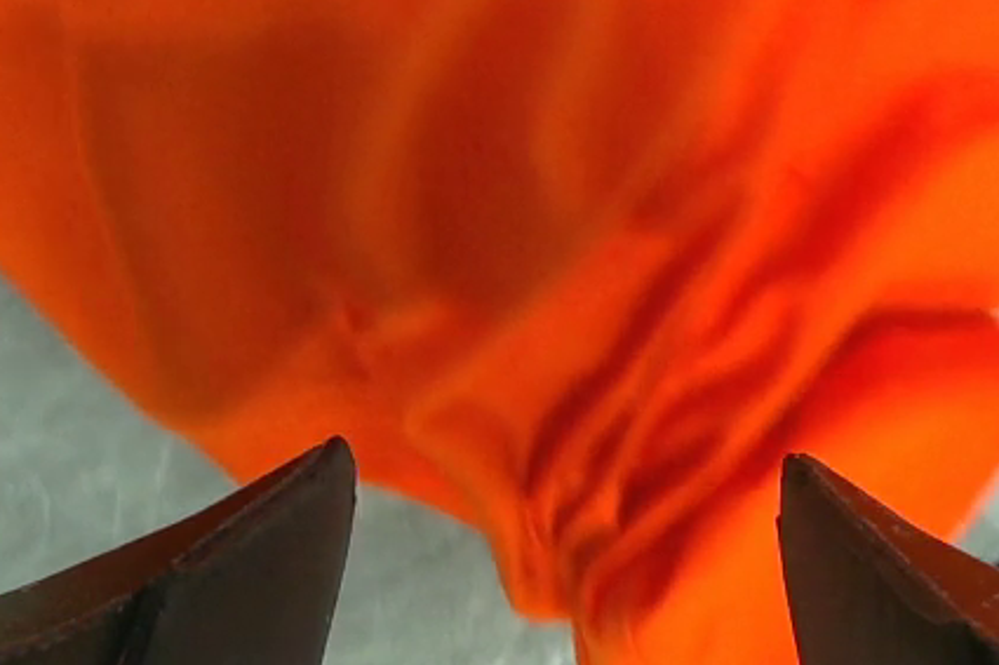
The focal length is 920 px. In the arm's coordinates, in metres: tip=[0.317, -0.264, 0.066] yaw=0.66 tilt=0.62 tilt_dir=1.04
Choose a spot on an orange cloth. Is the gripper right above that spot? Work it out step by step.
Orange cloth: pixel (591, 153)
Where the gripper would land: (477, 370)
Error right in the image ≈ 0.023 m
Error up in the image ≈ 0.038 m
Image right, in the arm's axes = (cos(yaw), sin(yaw)) = (cos(0.66), sin(0.66)) = (0.790, 0.613)
Image up, in the arm's axes = (-sin(yaw), cos(yaw)) = (-0.613, 0.790)
Move = error right × image right + error up × image up = 0.023 × (0.790, 0.613) + 0.038 × (-0.613, 0.790) = (-0.005, 0.044) m
Target = tip + move = (0.317, -0.264) + (-0.005, 0.044) = (0.312, -0.220) m
Length of the move = √((-0.005)² + 0.044²) = 0.044 m
Lined up (within 0.02 m)? 0.044 ≥ 0.02, so no
